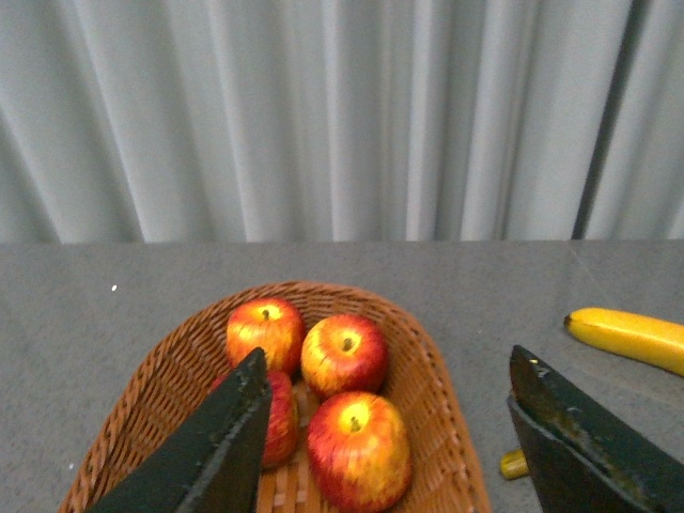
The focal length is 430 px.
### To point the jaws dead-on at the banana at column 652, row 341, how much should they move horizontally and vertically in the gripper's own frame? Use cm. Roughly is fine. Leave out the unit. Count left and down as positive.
[-28, 19]

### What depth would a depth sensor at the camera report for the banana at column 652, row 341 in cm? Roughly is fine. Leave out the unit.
39

